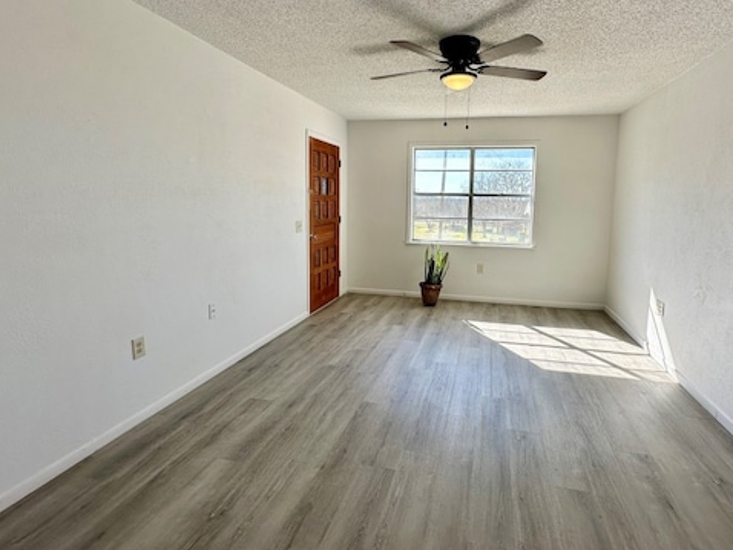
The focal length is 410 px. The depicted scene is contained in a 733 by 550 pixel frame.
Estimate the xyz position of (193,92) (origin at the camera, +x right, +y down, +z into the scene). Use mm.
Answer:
(-1107, -1198, 2736)

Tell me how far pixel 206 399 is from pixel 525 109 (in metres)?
4.12

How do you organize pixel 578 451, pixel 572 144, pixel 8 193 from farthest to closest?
pixel 572 144 > pixel 578 451 > pixel 8 193

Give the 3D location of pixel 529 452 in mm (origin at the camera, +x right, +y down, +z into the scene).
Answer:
(864, 922, 2172)

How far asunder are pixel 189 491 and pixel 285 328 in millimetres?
2227

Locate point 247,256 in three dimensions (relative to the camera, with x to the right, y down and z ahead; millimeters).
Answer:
(-952, -167, 3510)

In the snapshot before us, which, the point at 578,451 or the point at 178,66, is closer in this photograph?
the point at 578,451

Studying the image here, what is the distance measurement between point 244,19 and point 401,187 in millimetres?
3245

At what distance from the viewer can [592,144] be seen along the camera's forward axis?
4589 mm

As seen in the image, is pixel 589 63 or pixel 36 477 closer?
pixel 36 477

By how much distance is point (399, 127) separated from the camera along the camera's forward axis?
17.2 ft

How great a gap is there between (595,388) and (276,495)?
86.7 inches

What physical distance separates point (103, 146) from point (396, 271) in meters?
3.90

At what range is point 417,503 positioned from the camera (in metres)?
1.86

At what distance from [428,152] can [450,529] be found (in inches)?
174

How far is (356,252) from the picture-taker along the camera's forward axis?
575 cm

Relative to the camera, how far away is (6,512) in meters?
1.93

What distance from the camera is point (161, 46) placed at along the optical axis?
8.04ft

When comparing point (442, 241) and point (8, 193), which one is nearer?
point (8, 193)

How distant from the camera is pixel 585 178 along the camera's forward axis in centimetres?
468

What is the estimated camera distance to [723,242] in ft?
7.65

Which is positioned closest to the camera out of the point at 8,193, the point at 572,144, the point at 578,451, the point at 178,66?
the point at 8,193

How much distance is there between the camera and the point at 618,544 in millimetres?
1588
